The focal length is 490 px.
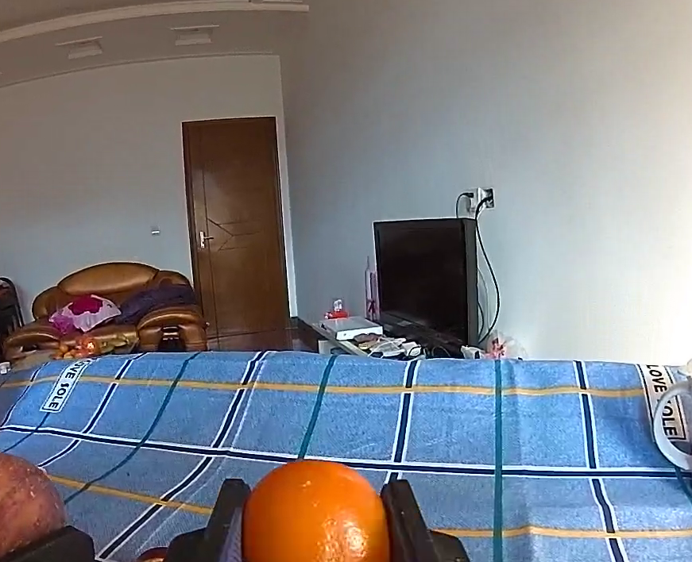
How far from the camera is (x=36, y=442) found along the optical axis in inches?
16.11

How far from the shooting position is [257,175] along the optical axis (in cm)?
455.2

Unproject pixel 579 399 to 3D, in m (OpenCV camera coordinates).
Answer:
(0.197, 0.092, 0.367)

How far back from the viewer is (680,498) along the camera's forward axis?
10.54 inches

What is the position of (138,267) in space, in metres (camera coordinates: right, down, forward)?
(-1.730, -0.160, 3.859)

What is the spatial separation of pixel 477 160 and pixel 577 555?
1.698m

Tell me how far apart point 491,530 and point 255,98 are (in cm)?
473.6

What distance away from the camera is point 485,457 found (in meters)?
0.346

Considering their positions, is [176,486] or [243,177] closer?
[176,486]

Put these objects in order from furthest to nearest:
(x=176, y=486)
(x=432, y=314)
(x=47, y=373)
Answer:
(x=432, y=314), (x=47, y=373), (x=176, y=486)

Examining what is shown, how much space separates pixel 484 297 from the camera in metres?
1.759

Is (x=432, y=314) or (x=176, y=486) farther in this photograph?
(x=432, y=314)

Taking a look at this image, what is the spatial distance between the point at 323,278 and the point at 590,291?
266.5 cm

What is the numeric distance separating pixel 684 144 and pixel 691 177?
8.0cm

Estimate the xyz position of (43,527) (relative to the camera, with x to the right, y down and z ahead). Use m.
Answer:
(-0.088, 0.068, 0.108)

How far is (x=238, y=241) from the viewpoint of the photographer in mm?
4523

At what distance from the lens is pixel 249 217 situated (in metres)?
4.548

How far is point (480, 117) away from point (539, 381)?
5.057ft

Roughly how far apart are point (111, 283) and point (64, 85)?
6.729 feet

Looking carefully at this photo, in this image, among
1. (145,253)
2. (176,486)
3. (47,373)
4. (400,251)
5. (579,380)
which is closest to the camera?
(176,486)

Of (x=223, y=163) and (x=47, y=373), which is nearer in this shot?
(x=47, y=373)

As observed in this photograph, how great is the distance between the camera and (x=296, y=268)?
180.93 inches

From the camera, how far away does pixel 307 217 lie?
13.235 feet
